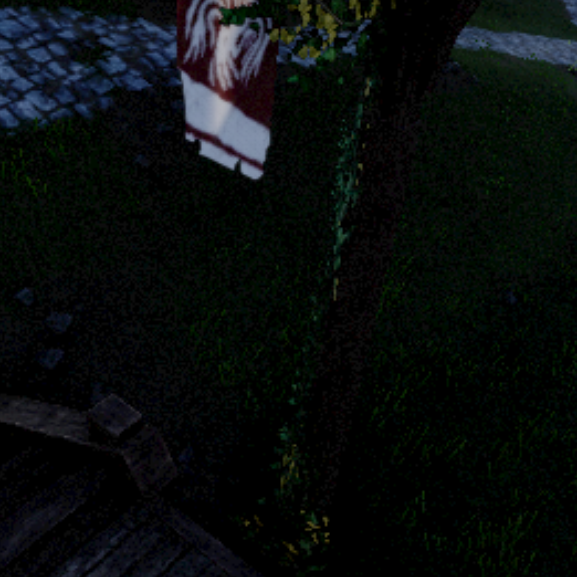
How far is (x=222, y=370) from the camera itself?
9.92m

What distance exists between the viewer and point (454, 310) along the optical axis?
12125 millimetres

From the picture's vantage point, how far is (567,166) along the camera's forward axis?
16290mm

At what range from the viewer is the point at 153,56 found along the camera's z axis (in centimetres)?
1212

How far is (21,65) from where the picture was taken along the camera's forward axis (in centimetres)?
1130

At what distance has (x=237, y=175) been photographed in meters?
11.8

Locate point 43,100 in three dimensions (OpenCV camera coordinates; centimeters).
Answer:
(-347, -276, 1090)

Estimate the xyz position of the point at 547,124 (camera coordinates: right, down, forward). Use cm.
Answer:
(655, -413, 1698)

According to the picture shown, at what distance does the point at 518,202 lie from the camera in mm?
14665

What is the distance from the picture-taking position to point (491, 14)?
81.1 feet

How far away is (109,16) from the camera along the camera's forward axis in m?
12.6
